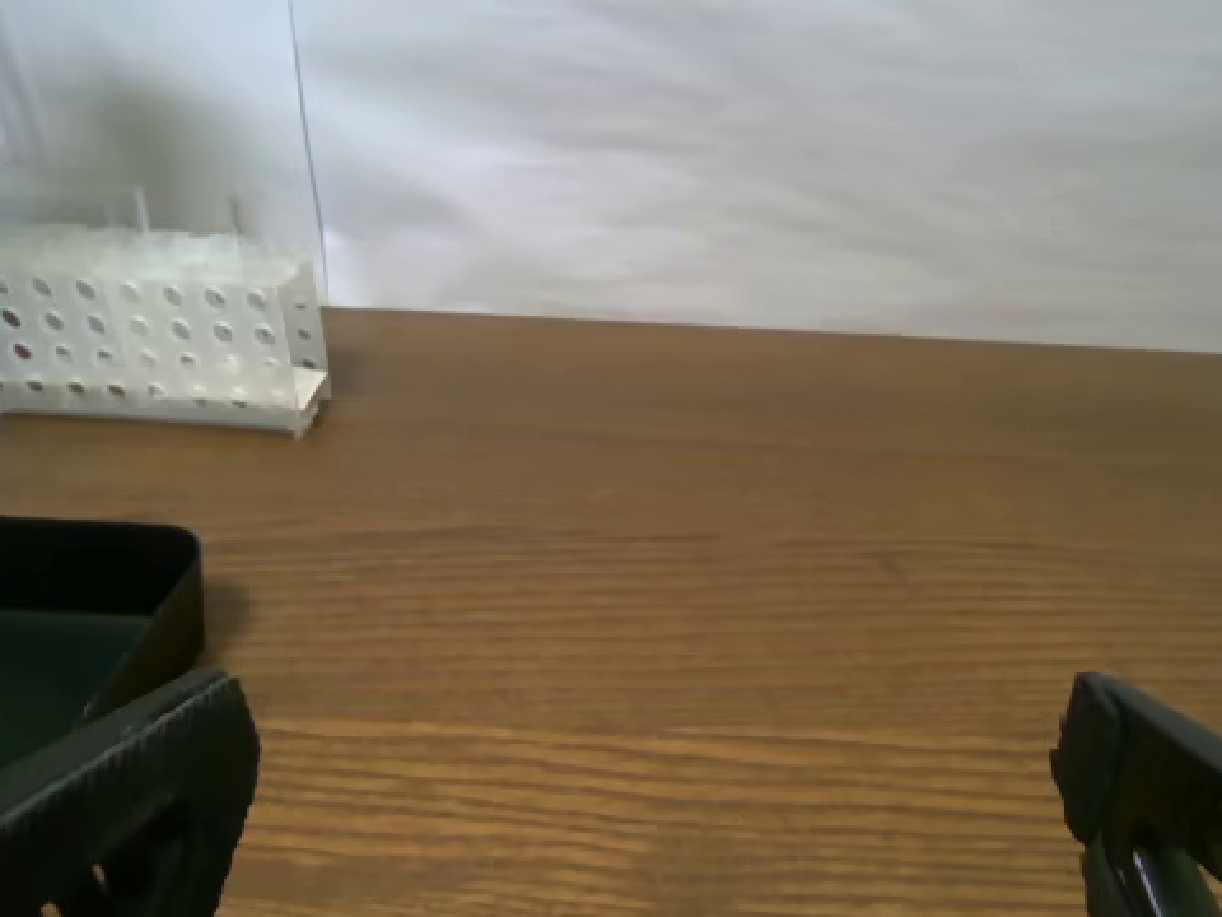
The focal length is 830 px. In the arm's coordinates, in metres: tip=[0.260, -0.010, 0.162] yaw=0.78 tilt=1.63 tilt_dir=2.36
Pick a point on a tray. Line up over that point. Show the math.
Tray: at (19, 574)
Going straight down, the gripper lands: below the picture
Offset right in the picture ≈ -0.253 m
Offset up in the picture ≈ 0.168 m
Picture right, in the arm's axes = (cos(yaw), sin(yaw)) = (cos(0.78), sin(0.78)) = (0.711, 0.703)
Picture up, in the arm's axes = (-sin(yaw), cos(yaw)) = (-0.703, 0.711)
Move = offset right × picture right + offset up × picture up = -0.253 × (0.711, 0.703) + 0.168 × (-0.703, 0.711) = (-0.298, -0.058) m
Target = tip + move = (0.260, -0.010) + (-0.298, -0.058) = (-0.038, -0.068) m
Distance to move = √((-0.298)² + (-0.058)²) = 0.304 m
Lined up already (within 0.02 m)? 0.304 ≥ 0.02, so no
